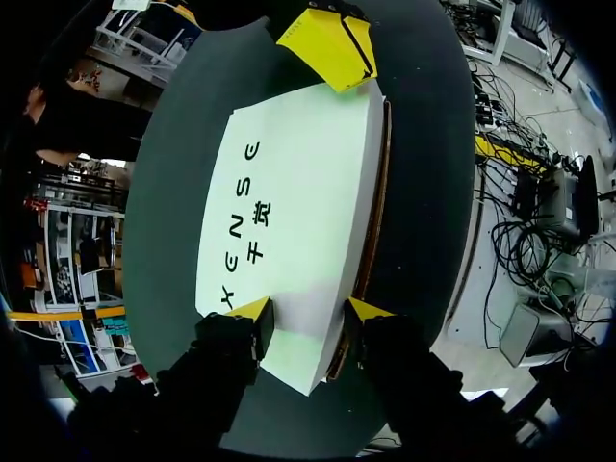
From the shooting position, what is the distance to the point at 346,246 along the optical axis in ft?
0.299

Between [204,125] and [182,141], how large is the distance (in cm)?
6.2

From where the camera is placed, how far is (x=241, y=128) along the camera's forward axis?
14.2 cm

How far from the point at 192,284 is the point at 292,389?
17.7cm

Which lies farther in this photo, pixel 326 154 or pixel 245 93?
pixel 245 93

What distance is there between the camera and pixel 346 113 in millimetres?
96

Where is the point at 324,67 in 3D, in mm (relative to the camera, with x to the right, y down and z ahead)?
(7, -74, 74)

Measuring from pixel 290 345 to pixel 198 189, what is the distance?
0.717 feet

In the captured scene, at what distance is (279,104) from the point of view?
12.2cm

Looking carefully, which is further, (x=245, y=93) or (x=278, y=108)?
(x=245, y=93)

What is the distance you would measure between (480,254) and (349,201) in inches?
33.21

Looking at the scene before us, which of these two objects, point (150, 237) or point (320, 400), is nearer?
point (320, 400)

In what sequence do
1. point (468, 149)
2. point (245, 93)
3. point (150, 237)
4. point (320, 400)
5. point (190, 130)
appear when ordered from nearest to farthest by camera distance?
point (468, 149)
point (320, 400)
point (245, 93)
point (190, 130)
point (150, 237)

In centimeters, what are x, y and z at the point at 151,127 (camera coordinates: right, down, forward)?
(-41.5, -25.9, 36.7)

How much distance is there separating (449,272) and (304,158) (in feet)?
0.421

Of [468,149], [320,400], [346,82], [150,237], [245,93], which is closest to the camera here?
[346,82]

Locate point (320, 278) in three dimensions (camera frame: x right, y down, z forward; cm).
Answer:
(0.6, 2.5, 9.6)

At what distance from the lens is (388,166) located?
0.143 m

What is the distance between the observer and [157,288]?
0.279 metres

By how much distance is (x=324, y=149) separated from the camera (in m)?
0.100

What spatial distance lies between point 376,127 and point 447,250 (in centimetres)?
9.9

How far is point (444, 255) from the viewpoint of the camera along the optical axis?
12.4 cm

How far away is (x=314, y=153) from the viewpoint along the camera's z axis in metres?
0.103
